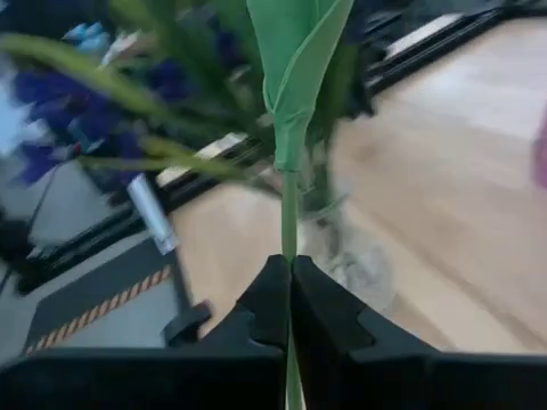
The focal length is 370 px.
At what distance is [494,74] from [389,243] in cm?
39.0

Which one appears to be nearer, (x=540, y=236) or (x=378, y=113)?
(x=540, y=236)

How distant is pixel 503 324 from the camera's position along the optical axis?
28.8cm

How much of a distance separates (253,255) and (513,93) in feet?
1.42

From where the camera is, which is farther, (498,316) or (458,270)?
(458,270)

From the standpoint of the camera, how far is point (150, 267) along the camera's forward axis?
53.1cm

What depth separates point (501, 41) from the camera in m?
0.68

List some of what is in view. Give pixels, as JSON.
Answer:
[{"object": "leaf", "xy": [292, 68]}]

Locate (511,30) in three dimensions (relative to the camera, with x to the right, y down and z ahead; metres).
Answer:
(0.441, -0.326, 0.699)

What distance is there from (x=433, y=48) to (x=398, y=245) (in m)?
0.52

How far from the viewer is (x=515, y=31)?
0.69 m

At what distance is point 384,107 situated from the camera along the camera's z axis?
645 millimetres

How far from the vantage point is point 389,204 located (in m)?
0.44

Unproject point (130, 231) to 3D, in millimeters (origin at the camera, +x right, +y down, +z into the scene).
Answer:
(-243, 45, 609)

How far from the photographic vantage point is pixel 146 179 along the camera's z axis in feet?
1.90

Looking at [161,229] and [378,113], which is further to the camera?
[378,113]

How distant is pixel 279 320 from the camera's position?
0.218 ft

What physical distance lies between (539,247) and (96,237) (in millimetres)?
607
